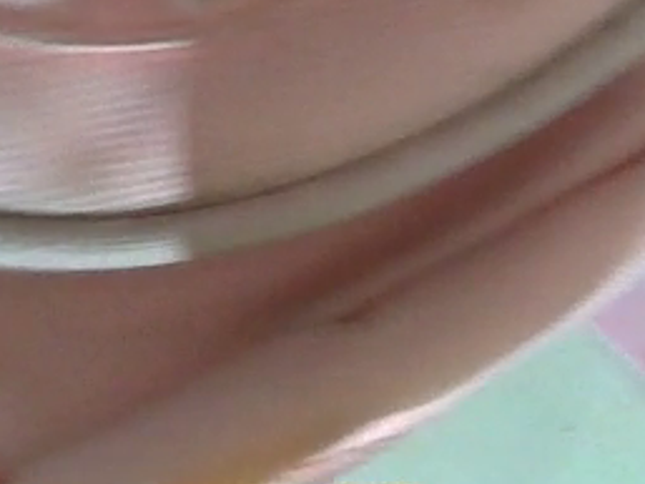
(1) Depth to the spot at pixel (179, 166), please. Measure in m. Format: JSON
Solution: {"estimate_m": 0.13}
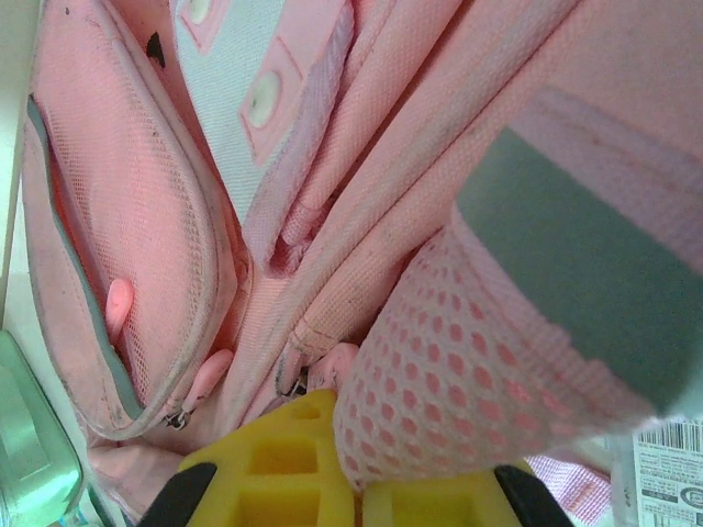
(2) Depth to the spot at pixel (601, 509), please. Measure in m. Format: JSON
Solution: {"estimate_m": 0.18}
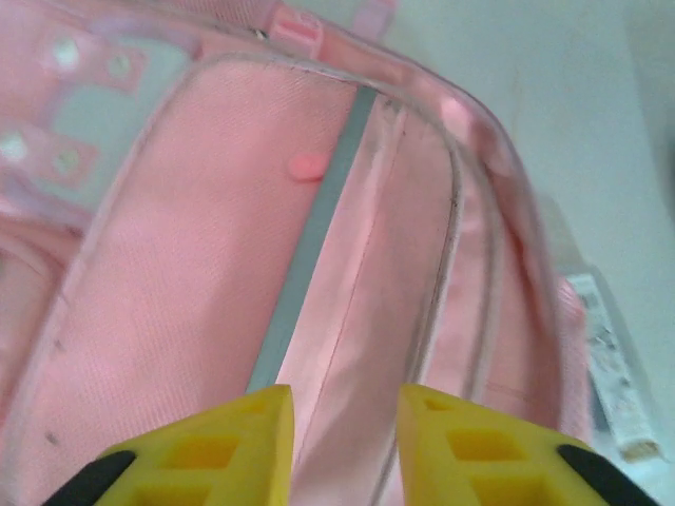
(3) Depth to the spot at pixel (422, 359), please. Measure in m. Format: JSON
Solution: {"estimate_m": 0.18}
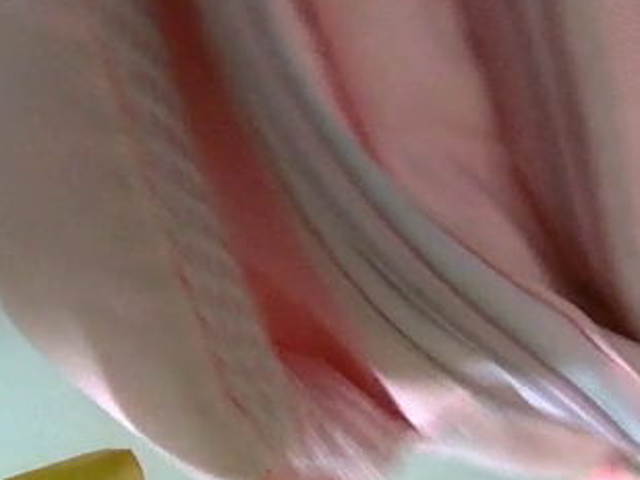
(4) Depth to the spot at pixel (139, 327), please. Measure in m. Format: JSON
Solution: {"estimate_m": 0.10}
